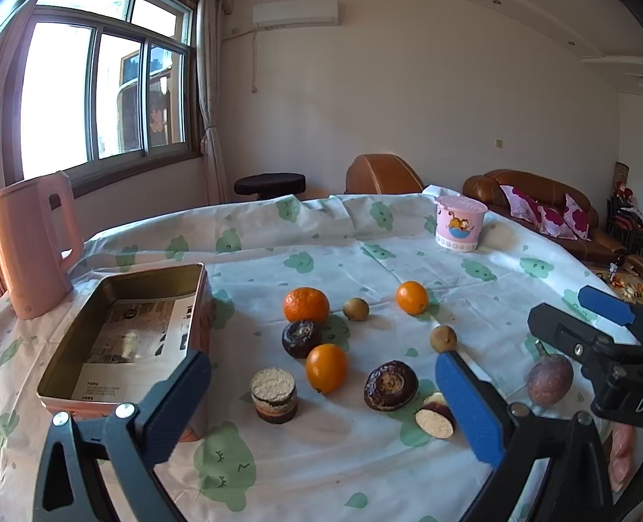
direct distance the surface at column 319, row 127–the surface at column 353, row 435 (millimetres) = 2554
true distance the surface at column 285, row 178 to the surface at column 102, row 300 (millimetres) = 2070
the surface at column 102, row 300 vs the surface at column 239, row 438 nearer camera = surface at column 239, row 438
